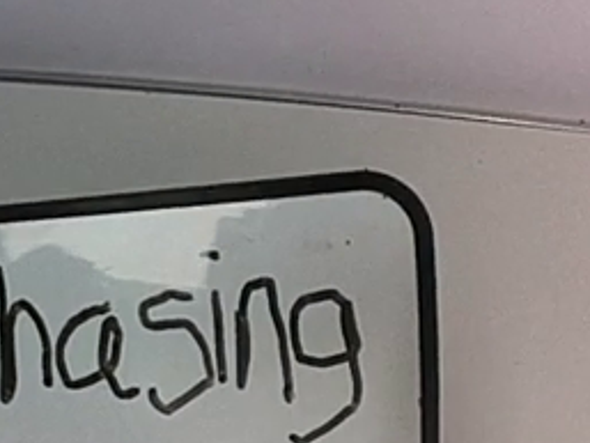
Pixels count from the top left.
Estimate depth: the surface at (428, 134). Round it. ~59 centimetres
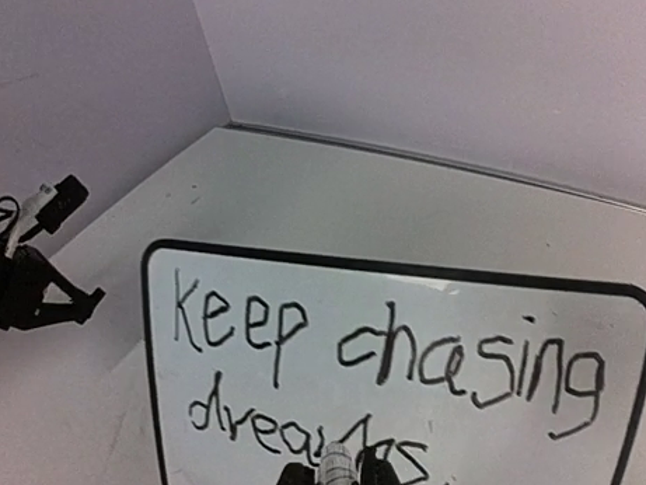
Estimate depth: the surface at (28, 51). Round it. ~58 centimetres
